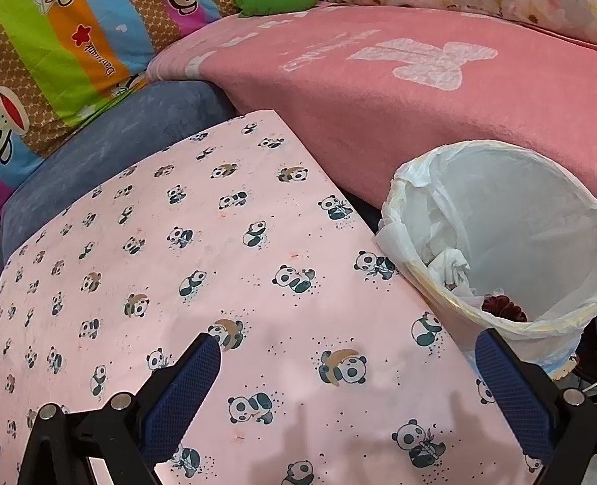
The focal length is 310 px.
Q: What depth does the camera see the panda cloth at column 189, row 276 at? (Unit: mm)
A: ~294mm
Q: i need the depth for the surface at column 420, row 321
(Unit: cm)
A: ~21.4cm
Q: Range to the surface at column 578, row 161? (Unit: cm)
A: ~24.1cm
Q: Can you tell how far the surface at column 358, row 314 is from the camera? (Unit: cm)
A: ~23.1cm
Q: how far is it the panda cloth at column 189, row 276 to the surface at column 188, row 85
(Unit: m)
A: ~0.651m
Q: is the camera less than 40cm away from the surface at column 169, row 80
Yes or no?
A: No
